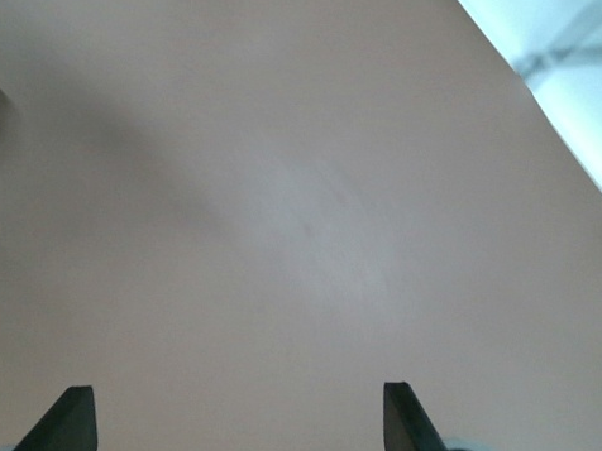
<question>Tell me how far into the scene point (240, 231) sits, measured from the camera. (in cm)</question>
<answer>Roughly 51 cm.</answer>
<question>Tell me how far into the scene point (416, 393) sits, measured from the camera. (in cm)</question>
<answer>Roughly 57 cm.</answer>
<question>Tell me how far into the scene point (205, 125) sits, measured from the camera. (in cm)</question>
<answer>Roughly 49 cm.</answer>
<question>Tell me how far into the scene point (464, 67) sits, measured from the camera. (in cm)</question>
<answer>Roughly 53 cm.</answer>
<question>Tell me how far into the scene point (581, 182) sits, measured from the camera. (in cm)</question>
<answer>Roughly 57 cm.</answer>
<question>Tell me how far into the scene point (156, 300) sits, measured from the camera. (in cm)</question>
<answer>Roughly 50 cm.</answer>
